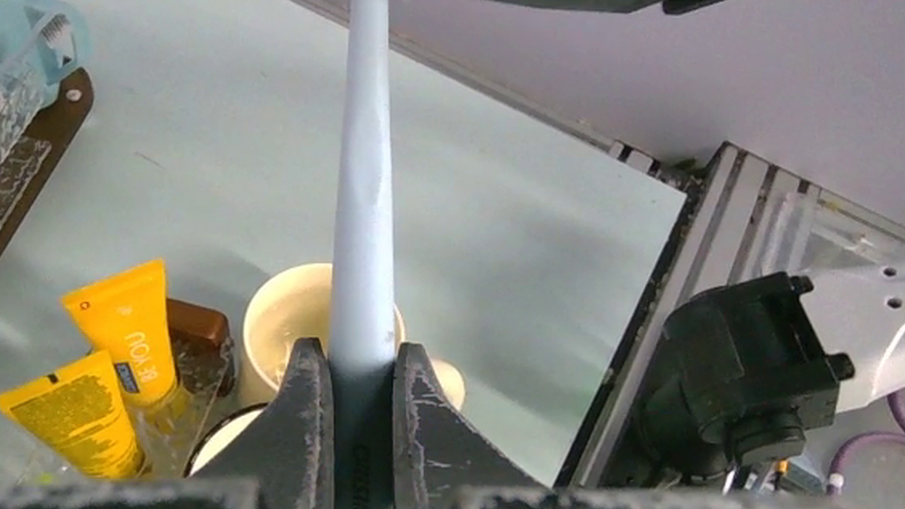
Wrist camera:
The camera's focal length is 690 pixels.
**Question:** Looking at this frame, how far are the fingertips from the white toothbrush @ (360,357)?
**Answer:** about 29 mm

